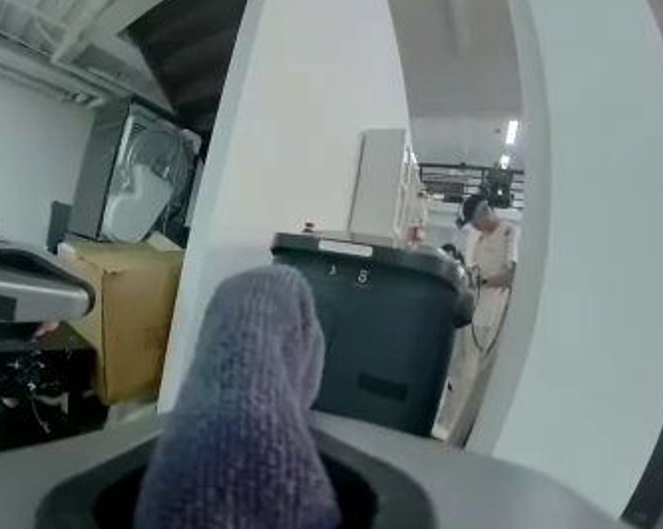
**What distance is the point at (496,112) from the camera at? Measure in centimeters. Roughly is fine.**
About 407 cm

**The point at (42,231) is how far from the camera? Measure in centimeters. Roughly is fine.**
About 199 cm

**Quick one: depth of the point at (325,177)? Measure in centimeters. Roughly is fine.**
About 149 cm

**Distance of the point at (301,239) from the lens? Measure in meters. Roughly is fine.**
About 0.74 m

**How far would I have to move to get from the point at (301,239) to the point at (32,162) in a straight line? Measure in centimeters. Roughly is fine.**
About 296 cm

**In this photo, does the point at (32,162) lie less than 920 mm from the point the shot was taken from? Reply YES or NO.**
NO

